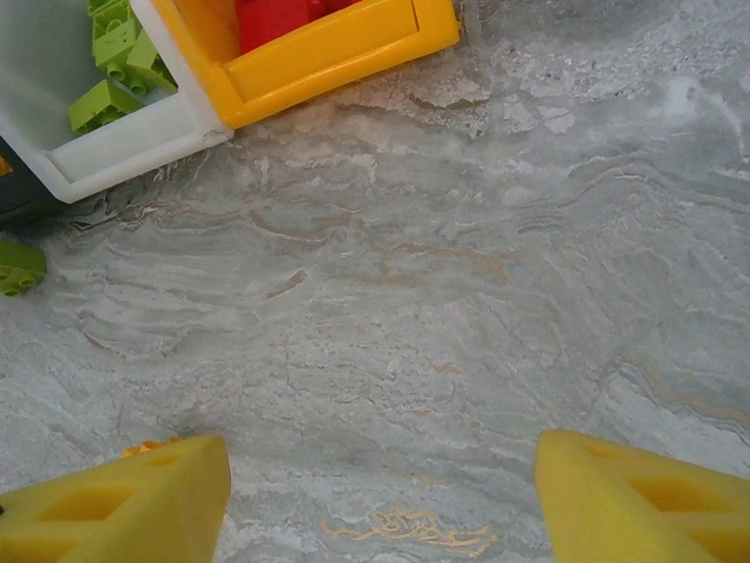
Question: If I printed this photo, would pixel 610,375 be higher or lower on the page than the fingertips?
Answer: Higher.

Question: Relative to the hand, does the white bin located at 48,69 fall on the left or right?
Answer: left

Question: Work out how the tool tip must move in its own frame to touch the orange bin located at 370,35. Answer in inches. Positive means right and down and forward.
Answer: (-0.1, -3.3, 6.0)

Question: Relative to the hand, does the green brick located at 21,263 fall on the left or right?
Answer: left

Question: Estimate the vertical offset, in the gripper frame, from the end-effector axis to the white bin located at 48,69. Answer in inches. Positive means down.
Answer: -2.8

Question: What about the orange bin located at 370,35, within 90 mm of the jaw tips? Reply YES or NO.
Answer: NO.

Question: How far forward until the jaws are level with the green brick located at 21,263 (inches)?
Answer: 7.9

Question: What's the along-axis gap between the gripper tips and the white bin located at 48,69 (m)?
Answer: 0.243

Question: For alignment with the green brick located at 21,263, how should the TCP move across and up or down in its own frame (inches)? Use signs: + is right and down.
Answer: (-9.0, 1.6)

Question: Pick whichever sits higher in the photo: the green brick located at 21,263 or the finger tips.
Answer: The green brick located at 21,263.

